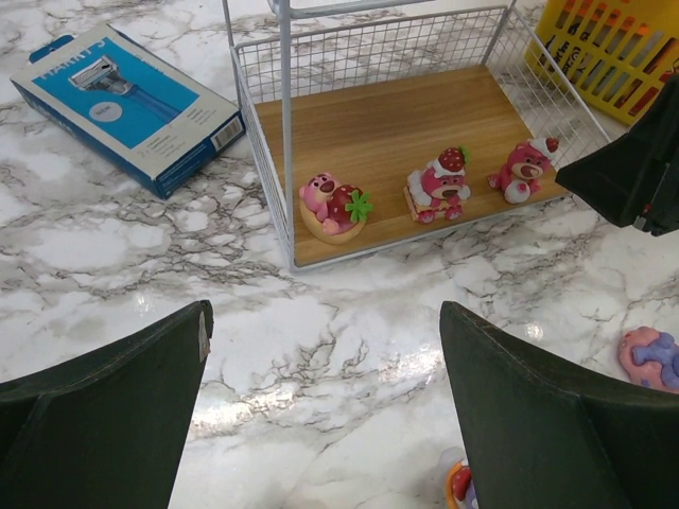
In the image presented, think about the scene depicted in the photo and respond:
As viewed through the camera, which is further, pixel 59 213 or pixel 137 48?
pixel 137 48

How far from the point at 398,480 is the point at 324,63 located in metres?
0.441

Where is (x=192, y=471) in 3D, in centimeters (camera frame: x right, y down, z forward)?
(-10.8, 15.3, 29.7)

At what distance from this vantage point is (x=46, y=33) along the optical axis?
0.467m

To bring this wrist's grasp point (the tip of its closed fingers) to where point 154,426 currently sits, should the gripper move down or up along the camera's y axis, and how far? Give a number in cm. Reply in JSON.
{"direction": "down", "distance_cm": 2.4}

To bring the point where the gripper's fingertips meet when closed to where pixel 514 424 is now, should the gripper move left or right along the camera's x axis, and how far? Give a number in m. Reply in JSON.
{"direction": "right", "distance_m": 0.042}

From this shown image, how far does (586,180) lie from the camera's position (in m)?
0.318

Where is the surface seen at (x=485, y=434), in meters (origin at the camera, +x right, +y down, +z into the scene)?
(0.036, 0.044, 0.104)

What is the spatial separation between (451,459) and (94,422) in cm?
29.7

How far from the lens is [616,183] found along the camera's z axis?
11.64 inches

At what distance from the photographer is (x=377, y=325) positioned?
0.357 meters

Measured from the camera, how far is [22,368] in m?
0.316

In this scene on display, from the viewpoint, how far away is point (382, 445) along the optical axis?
31.7 centimetres

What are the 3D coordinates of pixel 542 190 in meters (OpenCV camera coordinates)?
(0.204, -0.071, 0.420)

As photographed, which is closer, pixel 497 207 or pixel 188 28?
pixel 497 207

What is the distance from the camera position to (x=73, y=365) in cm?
8.9

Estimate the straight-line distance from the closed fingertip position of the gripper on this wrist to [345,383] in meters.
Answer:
0.202

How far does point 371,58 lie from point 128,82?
0.894 ft

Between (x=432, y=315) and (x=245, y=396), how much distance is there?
6.70 inches

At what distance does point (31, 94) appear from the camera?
39.1 cm

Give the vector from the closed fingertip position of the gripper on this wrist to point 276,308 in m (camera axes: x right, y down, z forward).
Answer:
(-0.050, 0.023, 0.206)

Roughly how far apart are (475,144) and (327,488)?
0.354 meters

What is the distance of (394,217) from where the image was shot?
38.8cm

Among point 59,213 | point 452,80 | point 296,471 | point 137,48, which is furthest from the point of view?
point 452,80

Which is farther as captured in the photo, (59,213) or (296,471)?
(59,213)

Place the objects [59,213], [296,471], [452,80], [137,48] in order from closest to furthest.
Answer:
[296,471]
[59,213]
[137,48]
[452,80]

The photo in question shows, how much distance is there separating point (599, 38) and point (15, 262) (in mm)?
600
